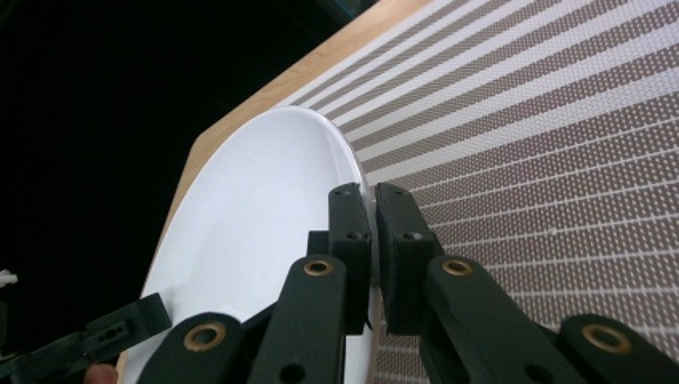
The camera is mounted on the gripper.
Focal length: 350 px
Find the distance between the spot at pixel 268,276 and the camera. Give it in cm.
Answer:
The spot at pixel 268,276 sits about 18.0 cm away.
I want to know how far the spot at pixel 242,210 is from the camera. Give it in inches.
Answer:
I'd say 8.4 in.
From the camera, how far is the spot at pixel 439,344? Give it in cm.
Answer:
Somewhere near 7.0 cm.
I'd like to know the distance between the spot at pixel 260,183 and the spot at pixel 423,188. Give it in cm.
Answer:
9.6 cm or so.
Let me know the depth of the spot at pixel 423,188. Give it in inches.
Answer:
Close to 8.1 in.
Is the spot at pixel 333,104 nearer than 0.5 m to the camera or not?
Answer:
yes
